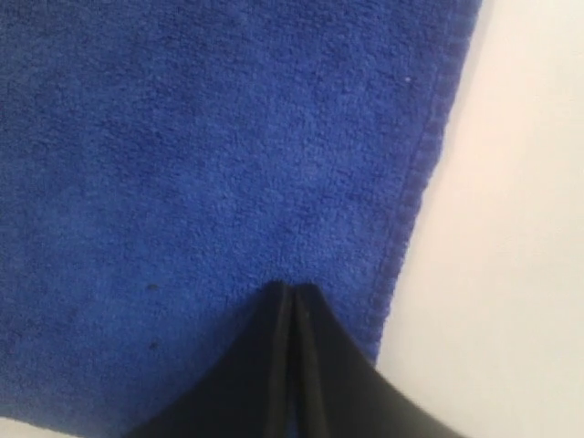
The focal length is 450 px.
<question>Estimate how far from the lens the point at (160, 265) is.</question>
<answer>about 12.2 centimetres</answer>
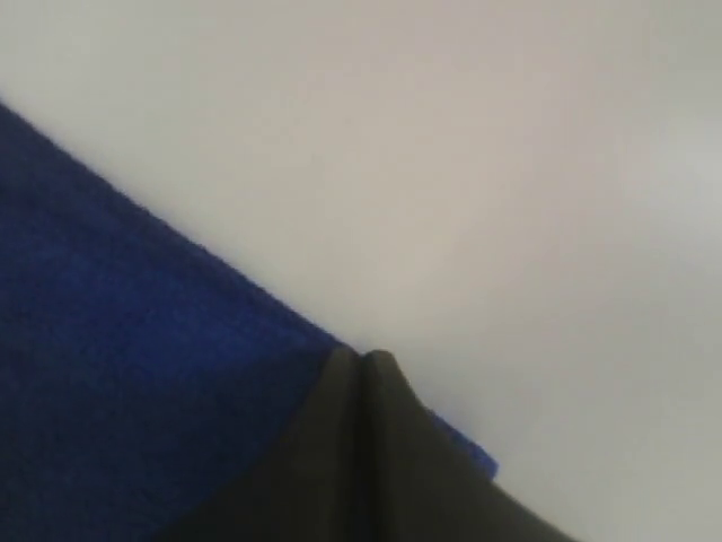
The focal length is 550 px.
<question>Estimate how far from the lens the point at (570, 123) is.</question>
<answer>about 11.6 centimetres</answer>
